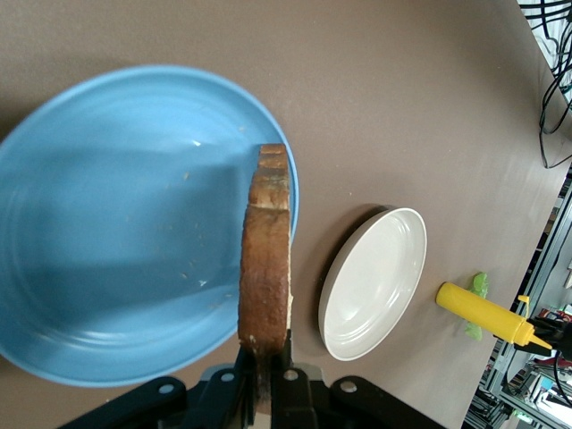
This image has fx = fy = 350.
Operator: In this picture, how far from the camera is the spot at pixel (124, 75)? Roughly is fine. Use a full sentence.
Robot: The spot at pixel (124, 75) is at a depth of 175 mm.
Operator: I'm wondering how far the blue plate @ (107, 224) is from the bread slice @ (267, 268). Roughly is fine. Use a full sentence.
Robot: A straight line from the bread slice @ (267, 268) to the blue plate @ (107, 224) would be 121 mm long.
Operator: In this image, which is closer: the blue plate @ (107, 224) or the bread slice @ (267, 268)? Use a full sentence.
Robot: Depth-wise, of the blue plate @ (107, 224) and the bread slice @ (267, 268), the nearer is the bread slice.
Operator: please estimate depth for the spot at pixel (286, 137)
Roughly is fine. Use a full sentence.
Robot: The distance between the lens and the spot at pixel (286, 137) is 287 mm.
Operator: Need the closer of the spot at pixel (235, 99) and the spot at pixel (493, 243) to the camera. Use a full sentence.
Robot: When the spot at pixel (235, 99) and the spot at pixel (493, 243) are compared by distance to the camera, the closer is the spot at pixel (235, 99).
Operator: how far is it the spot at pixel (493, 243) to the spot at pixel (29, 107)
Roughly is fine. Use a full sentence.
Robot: Taking depth into account, the spot at pixel (493, 243) and the spot at pixel (29, 107) are 905 mm apart.
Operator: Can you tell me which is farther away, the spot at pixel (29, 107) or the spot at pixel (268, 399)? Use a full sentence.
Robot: Of the spot at pixel (29, 107) and the spot at pixel (268, 399), the more remote from the camera is the spot at pixel (29, 107).
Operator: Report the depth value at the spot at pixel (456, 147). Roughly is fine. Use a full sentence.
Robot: In this image, the depth of the spot at pixel (456, 147) is roughly 511 mm.
